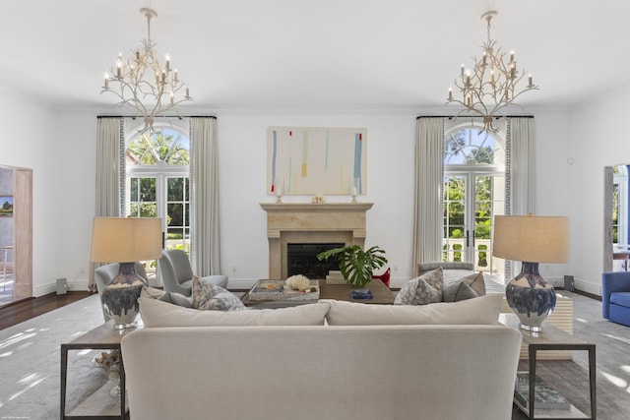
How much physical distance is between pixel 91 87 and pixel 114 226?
3778 mm

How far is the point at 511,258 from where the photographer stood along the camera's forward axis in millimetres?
2348

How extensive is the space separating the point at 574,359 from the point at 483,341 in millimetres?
2305

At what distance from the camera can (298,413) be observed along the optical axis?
1618 mm

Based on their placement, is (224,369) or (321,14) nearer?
(224,369)

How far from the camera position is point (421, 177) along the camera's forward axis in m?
5.98

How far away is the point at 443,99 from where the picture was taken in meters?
5.60

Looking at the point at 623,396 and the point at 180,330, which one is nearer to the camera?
the point at 180,330

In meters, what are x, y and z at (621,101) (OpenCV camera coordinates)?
(4.65, -1.64, 5.24)

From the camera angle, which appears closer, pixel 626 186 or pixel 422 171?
pixel 422 171

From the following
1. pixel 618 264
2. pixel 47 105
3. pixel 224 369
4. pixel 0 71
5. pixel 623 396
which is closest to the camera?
pixel 224 369

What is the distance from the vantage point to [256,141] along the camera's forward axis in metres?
6.07

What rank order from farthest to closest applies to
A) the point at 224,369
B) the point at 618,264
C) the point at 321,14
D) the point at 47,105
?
1. the point at 618,264
2. the point at 47,105
3. the point at 321,14
4. the point at 224,369

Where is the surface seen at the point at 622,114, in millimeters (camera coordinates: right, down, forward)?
(4648, -1443, 5223)

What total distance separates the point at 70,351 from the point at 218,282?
5.53ft

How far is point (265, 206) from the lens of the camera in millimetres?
5734

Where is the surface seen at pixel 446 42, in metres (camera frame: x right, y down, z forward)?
(1.43, -1.82, 3.76)

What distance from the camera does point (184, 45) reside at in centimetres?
383

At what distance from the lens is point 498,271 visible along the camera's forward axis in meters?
6.28

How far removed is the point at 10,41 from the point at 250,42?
8.42 feet

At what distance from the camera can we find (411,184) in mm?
6094

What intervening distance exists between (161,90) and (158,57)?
0.97 m

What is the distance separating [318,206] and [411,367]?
14.0 ft
